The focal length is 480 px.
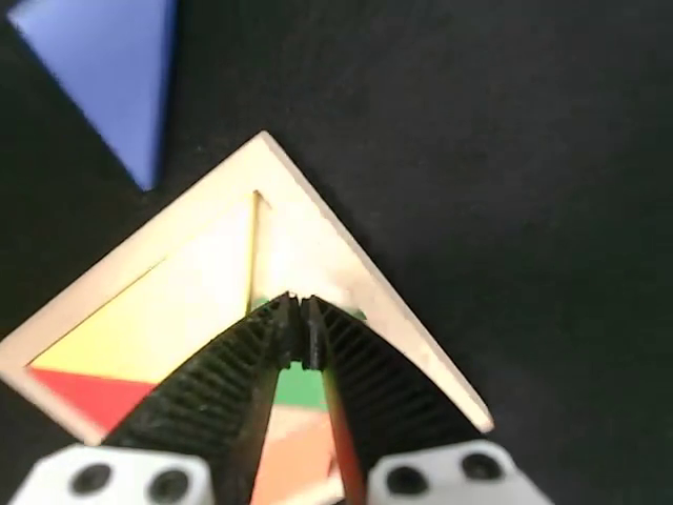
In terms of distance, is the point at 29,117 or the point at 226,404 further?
the point at 29,117

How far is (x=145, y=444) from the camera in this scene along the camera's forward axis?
0.268 feet

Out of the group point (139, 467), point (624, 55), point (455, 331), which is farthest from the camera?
point (455, 331)

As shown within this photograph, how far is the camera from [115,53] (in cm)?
12.9

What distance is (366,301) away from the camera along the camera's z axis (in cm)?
15.9

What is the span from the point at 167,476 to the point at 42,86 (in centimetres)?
11.7

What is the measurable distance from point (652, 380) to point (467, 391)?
7.1 centimetres

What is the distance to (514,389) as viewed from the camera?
17.9 centimetres

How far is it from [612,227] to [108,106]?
0.16 m

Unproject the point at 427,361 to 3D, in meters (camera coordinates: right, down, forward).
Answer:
(0.034, 0.040, 0.166)

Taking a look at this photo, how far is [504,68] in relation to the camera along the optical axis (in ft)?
0.44

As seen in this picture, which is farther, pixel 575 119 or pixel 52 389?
pixel 52 389

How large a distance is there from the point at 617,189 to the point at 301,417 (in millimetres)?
130

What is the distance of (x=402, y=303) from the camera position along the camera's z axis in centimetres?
16.2

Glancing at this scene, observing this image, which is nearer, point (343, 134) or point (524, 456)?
point (343, 134)

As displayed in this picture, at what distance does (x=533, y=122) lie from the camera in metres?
0.14

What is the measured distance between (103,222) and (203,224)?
0.03m

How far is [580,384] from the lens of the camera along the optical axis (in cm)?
17.8

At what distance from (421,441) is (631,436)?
0.15 metres

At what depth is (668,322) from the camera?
167 mm

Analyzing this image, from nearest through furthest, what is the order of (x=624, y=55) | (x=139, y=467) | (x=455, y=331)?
(x=139, y=467)
(x=624, y=55)
(x=455, y=331)

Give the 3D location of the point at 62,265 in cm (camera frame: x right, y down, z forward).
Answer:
(-8.9, 0.7, 16.0)

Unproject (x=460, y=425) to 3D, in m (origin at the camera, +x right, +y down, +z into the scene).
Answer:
(0.024, 0.033, 0.088)
